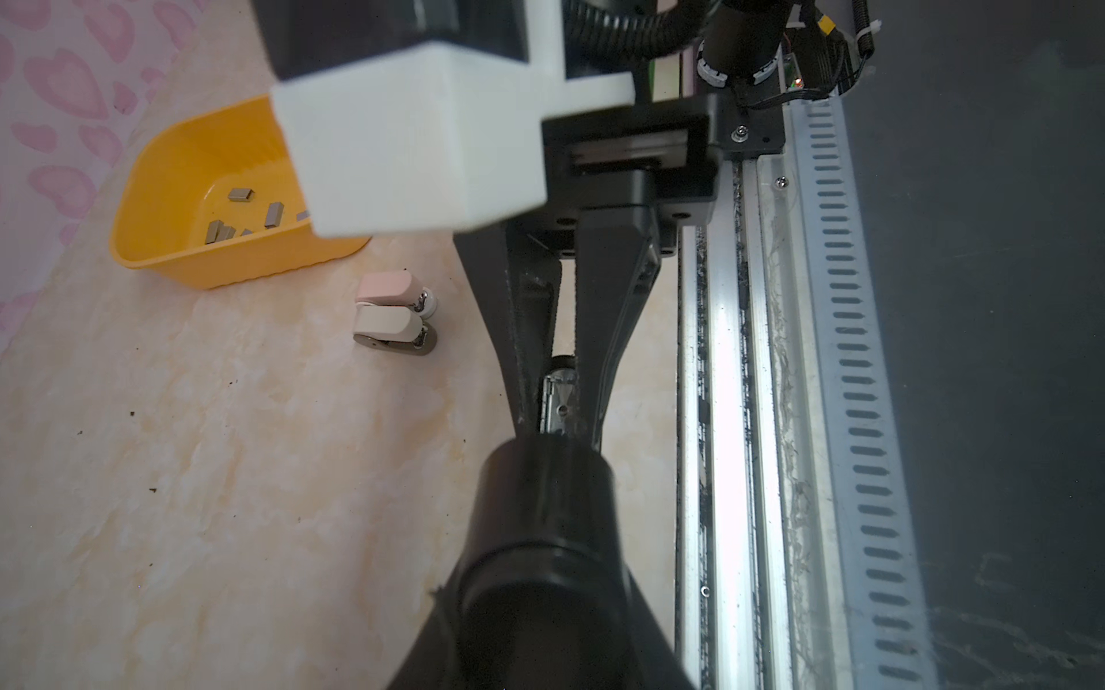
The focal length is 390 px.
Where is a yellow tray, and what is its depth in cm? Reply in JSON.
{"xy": [197, 262], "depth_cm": 34.2}
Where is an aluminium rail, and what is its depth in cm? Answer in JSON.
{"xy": [729, 419], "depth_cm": 26.9}
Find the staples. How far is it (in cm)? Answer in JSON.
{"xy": [241, 195], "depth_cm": 42.6}
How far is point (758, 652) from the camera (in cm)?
22.4
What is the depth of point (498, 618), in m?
0.056
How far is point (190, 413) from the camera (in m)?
0.352
